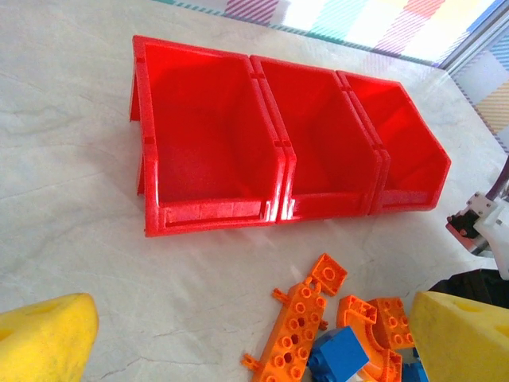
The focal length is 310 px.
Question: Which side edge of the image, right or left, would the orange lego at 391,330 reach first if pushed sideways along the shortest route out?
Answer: right

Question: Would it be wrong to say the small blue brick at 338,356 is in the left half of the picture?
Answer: yes

